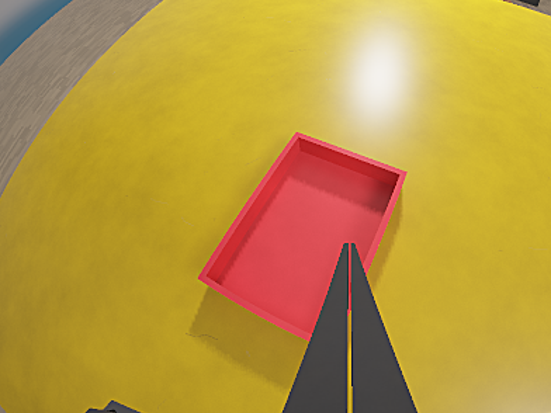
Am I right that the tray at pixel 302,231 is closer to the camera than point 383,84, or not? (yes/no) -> Yes
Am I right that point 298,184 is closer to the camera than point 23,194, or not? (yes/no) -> Yes
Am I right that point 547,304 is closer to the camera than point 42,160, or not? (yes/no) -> Yes
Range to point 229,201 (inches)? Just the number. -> 11.1
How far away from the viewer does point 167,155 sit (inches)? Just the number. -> 12.7
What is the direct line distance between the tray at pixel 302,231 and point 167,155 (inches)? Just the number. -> 7.0
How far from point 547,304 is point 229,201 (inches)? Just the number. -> 12.2
